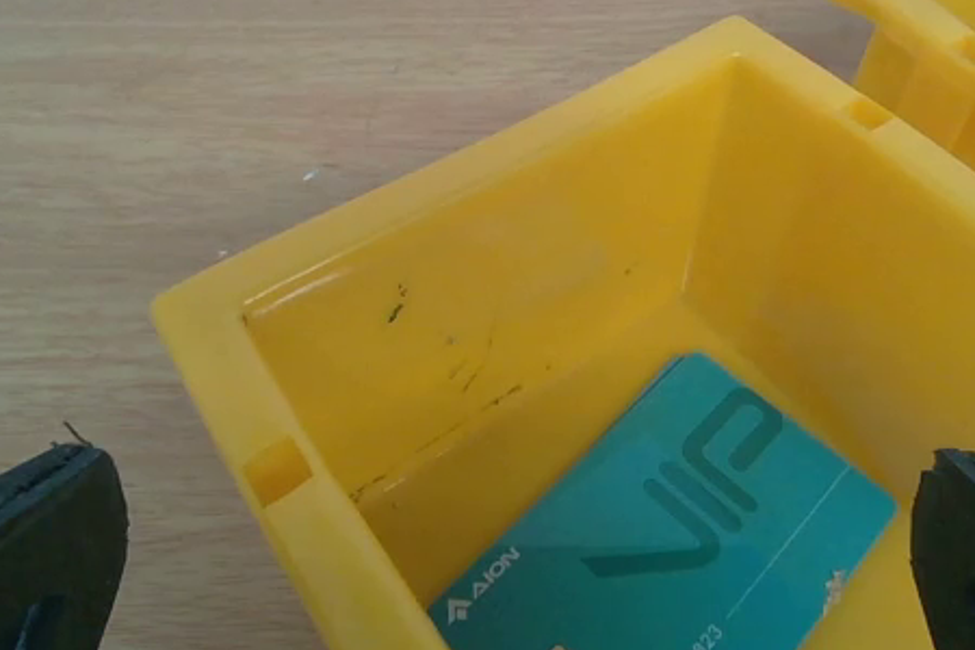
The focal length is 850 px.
### the move, not forward, that aims the claw at the thin teal credit card (cm)? No need to be exact. Just the number. Positive means left and down.
-3, 7

### How far forward, along the gripper's axis, is the thin teal credit card from the tips of the jaws (cm)? No need to be exact. Just the number.
4

